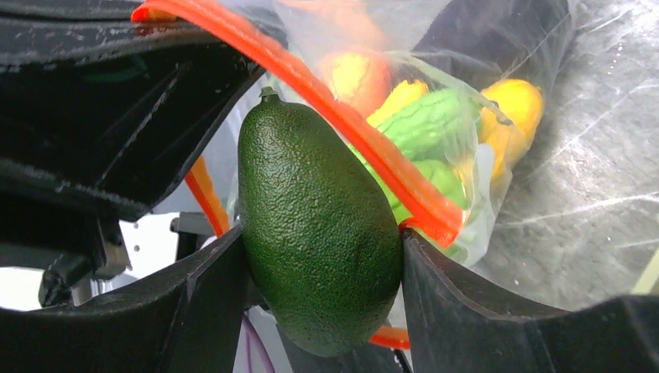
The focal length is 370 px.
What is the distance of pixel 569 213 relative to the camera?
0.26 metres

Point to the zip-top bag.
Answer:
(490, 181)

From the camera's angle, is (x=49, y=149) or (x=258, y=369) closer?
(x=49, y=149)

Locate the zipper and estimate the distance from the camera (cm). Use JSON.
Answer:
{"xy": [358, 144], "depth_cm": 11.7}

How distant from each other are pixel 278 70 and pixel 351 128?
2.8 cm

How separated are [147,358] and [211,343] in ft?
0.11

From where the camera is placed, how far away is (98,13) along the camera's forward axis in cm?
10.7

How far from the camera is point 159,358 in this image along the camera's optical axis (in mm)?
73

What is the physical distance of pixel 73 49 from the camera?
0.09 m

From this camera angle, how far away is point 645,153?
232mm

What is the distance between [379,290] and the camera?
0.398ft

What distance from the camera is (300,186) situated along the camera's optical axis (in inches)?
4.65

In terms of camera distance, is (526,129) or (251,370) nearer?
(526,129)

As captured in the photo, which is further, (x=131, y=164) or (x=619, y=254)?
(x=619, y=254)

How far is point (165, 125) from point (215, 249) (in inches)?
1.88

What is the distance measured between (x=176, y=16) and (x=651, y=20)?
0.30 metres

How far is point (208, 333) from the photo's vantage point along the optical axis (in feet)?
0.33

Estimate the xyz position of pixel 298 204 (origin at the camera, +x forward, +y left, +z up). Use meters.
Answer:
(0.118, 0.010, -0.006)

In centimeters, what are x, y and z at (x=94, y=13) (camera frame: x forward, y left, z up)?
(10.6, 6.8, 5.0)
